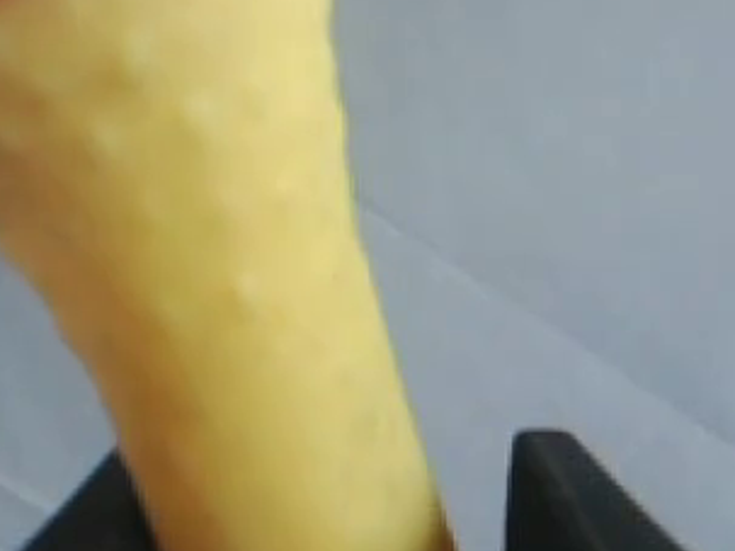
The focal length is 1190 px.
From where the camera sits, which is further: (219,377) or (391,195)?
(391,195)

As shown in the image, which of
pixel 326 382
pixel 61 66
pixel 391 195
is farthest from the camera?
pixel 391 195

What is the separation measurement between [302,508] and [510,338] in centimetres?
37.8

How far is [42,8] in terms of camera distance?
2.79 inches

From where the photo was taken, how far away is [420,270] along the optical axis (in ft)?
1.56

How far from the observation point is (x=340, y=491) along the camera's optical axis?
0.323ft

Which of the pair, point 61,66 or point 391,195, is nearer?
point 61,66

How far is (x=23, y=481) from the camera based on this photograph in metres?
0.57

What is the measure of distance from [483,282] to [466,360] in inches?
1.31

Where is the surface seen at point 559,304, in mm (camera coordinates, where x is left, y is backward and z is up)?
(-73, -460, -11)

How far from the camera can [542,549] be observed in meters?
0.10

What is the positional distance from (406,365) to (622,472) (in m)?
0.09

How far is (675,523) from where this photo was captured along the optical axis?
1.530 ft

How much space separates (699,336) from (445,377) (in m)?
0.10

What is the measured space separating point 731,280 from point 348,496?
1.184 feet

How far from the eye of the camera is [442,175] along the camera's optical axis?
464mm

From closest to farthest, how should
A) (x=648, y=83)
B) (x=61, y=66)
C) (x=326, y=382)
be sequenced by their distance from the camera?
(x=61, y=66) < (x=326, y=382) < (x=648, y=83)

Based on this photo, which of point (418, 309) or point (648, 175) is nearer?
point (648, 175)

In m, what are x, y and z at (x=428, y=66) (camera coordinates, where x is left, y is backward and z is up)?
(-0.023, -0.455, 0.080)

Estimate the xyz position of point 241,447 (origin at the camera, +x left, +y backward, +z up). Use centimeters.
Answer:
(1.0, -9.5, -1.4)

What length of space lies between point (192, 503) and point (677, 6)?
360mm

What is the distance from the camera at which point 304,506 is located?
0.321 ft

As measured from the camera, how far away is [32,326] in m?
0.55
